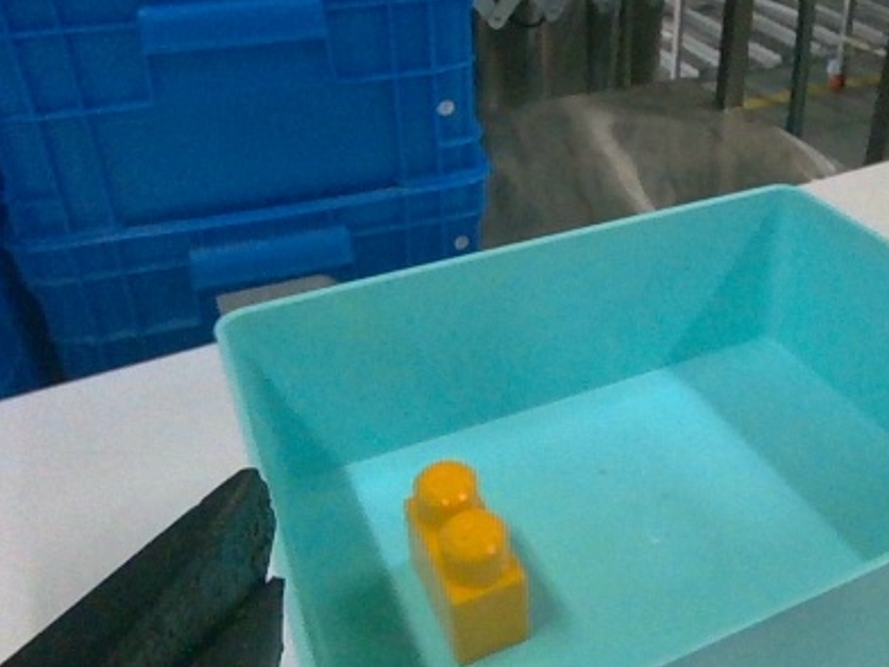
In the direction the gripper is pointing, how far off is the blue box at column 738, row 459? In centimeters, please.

Approximately 28.8 centimetres

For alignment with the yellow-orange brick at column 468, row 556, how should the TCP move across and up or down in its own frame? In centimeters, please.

4.9 centimetres to the left, 19.7 centimetres down

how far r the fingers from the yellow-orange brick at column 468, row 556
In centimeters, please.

Approximately 26.5 centimetres

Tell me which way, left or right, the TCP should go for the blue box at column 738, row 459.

Right

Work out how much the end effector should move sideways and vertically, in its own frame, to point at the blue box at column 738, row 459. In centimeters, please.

7.7 centimetres to the right, 25.6 centimetres down

